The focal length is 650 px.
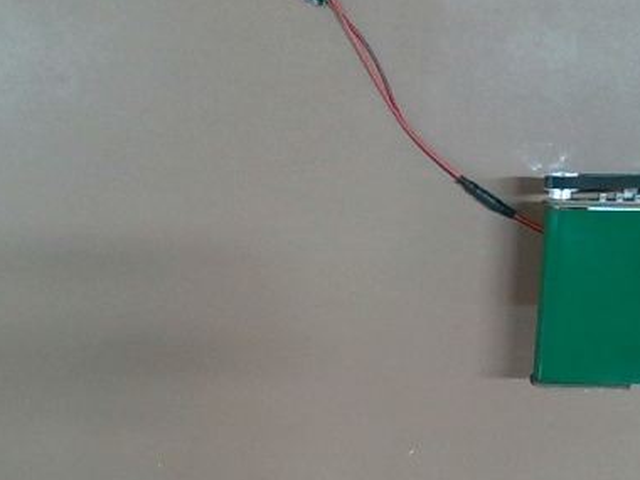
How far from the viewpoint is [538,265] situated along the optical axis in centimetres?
59.0

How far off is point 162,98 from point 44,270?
19.6 cm

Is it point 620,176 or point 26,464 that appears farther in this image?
point 26,464

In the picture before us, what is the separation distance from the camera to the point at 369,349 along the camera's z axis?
2.011 feet

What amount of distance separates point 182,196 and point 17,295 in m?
0.19

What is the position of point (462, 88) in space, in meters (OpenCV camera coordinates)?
(0.124, -0.131, 0.568)

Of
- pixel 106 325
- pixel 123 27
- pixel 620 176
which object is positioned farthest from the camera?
pixel 106 325

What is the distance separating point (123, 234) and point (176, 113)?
0.12 metres

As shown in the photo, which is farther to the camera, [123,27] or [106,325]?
[106,325]

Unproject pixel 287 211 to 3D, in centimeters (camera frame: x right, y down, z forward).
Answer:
(-2.9, -2.5, 59.4)

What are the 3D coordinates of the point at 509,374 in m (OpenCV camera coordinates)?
(0.181, 0.129, 0.610)

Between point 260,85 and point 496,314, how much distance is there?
11.71 inches

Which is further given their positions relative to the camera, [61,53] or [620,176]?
[61,53]

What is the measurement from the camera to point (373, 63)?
0.57 meters

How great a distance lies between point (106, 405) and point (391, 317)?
0.952ft

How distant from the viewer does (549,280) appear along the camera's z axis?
1.722ft

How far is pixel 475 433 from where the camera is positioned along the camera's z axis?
62.2 cm

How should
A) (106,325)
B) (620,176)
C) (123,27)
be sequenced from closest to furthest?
(620,176), (123,27), (106,325)

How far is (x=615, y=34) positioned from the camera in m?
0.55

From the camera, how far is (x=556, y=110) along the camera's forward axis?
566 millimetres

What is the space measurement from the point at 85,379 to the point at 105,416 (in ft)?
0.14

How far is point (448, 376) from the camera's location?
0.61 m

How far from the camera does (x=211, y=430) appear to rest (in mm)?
636
